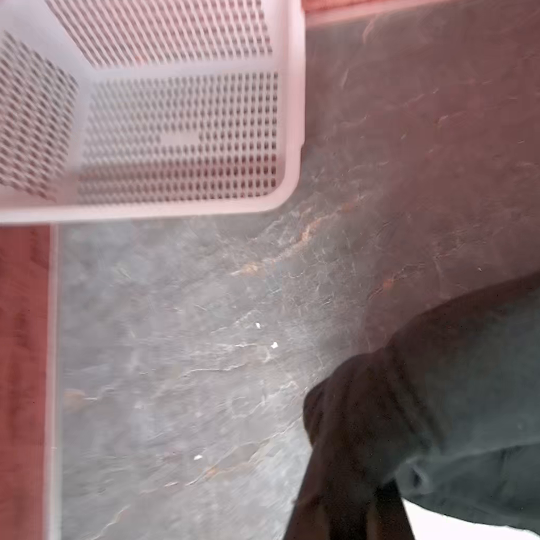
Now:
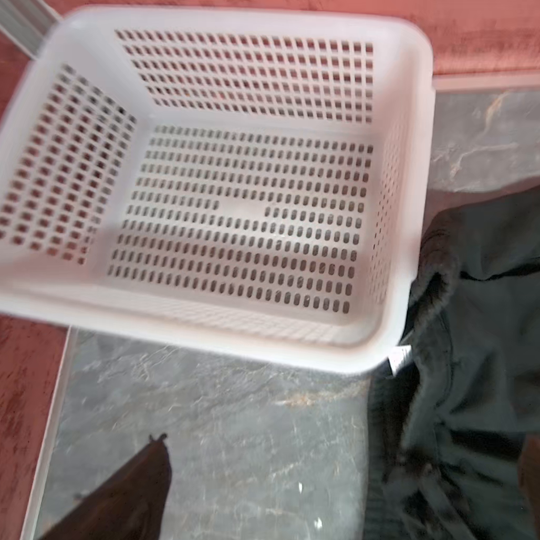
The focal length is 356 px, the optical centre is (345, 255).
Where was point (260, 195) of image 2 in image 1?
[192, 124]
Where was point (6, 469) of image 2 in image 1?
[25, 370]
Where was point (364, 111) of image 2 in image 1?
[264, 43]
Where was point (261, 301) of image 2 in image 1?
[207, 200]
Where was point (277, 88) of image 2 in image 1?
[190, 33]
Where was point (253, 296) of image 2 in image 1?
[201, 198]
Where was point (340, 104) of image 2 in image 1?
[244, 40]
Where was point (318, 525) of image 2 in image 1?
[274, 346]
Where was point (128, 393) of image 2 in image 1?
[114, 291]
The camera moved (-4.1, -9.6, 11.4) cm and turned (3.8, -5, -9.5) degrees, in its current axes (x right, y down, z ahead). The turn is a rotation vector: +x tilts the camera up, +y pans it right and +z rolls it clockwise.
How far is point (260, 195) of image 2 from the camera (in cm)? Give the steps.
Same point in image 1: (192, 124)
Lens distortion: small, but non-square pixels can throw off triangulation
Depth ≈ 37.5 cm
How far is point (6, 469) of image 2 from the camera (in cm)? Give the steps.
Same point in image 1: (25, 370)
Lens distortion: small, but non-square pixels can throw off triangulation
Depth ≈ 34.1 cm
